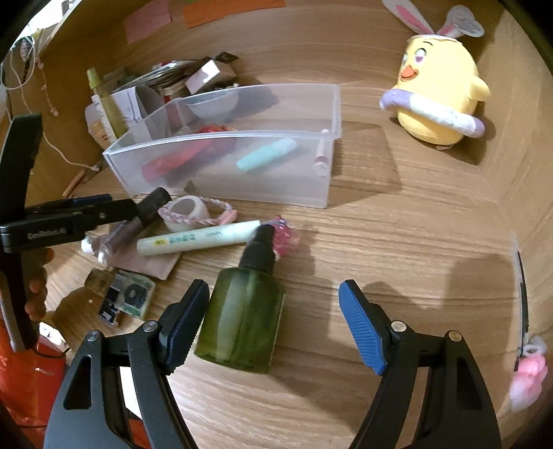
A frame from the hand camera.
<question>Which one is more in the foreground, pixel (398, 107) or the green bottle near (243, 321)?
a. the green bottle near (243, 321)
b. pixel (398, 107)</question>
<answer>a</answer>
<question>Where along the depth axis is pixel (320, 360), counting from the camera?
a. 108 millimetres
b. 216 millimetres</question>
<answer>a</answer>
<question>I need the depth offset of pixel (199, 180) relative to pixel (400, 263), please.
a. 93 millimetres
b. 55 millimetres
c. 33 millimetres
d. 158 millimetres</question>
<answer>b</answer>
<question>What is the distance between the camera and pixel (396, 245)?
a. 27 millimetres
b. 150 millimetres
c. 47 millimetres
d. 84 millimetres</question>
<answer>b</answer>
